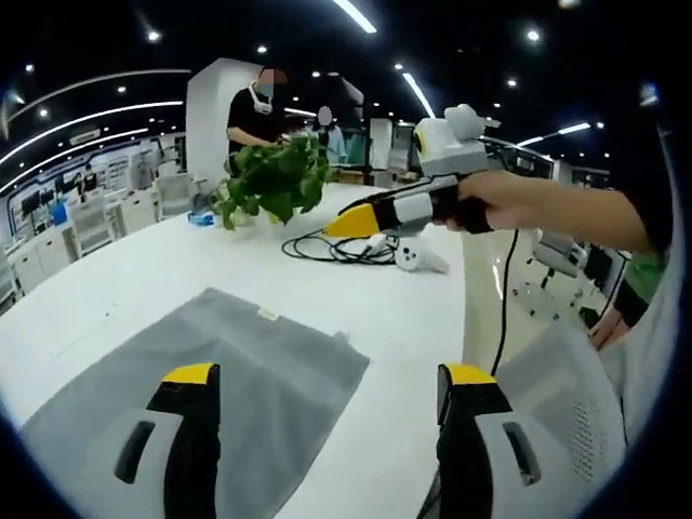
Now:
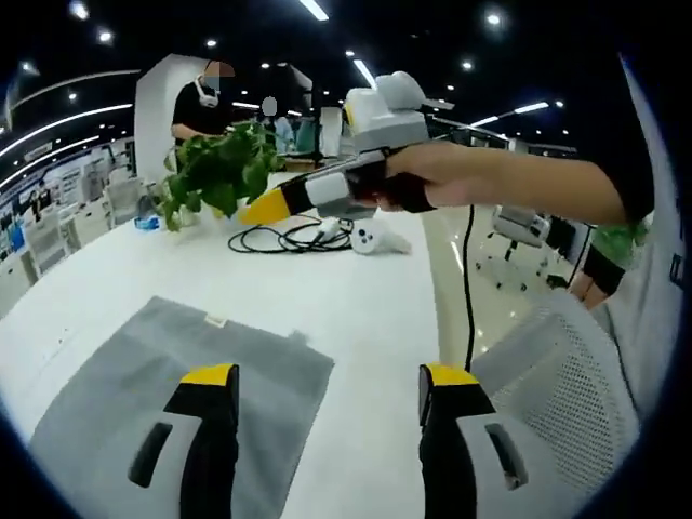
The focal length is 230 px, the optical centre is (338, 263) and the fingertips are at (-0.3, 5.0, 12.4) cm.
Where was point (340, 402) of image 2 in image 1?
[369, 396]
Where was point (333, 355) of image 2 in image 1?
[370, 355]
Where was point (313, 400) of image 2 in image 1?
[347, 391]
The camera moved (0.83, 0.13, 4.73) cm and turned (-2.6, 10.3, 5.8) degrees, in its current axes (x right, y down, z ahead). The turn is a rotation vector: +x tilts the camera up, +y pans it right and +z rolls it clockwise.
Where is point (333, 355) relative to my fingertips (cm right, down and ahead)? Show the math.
In image 1: (370, 355)
Lens distortion: too large to triangulate
Depth by eye ~ 26.4 cm
Right of the camera ~ -0.6 cm
Down from the camera ~ 11.2 cm
From the fingertips = (right, down, depth) - fingertips = (-0.6, 11.2, 26.4) - (-0.3, 5.0, 12.4) = (-0.3, 6.2, 14.0) cm
Between the fingers? no
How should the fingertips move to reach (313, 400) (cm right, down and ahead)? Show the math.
In image 1: (347, 391)
Lens distortion: too large to triangulate
Depth by eye ~ 20.7 cm
Right of the camera ~ -2.7 cm
Down from the camera ~ 14.2 cm
From the fingertips = (right, down, depth) - fingertips = (-2.7, 14.2, 20.7) - (-0.3, 5.0, 12.4) = (-2.4, 9.2, 8.3) cm
Between the fingers? no
